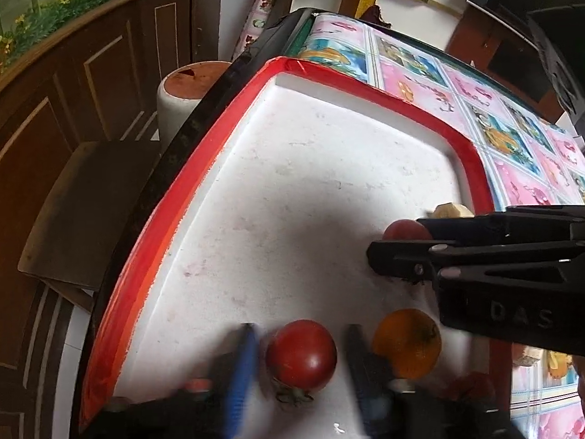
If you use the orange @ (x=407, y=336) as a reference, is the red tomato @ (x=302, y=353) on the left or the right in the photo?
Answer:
left
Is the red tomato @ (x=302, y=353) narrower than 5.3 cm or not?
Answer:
yes
